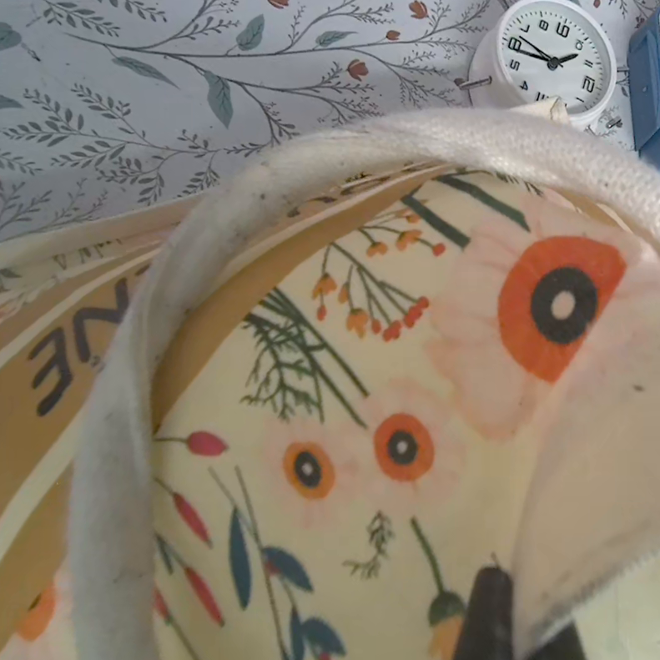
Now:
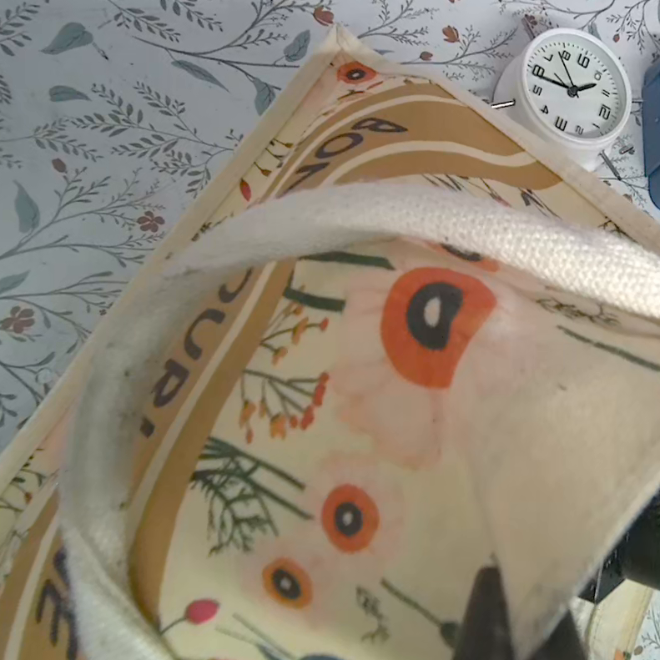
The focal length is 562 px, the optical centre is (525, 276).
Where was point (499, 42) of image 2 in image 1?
[471, 15]
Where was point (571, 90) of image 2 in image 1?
[552, 62]
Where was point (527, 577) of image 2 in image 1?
on the gripper
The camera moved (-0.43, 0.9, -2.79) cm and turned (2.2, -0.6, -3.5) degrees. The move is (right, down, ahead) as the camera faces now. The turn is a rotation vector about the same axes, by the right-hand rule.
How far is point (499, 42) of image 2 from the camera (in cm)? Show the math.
Match in image 1: (471, 15)
Lens distortion: small, but non-square pixels can throw off triangulation
Estimated depth ≈ 48.9 cm
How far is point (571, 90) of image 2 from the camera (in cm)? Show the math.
Match in image 1: (552, 62)
Lens distortion: small, but non-square pixels can throw off triangulation
Estimated depth ≈ 45.1 cm
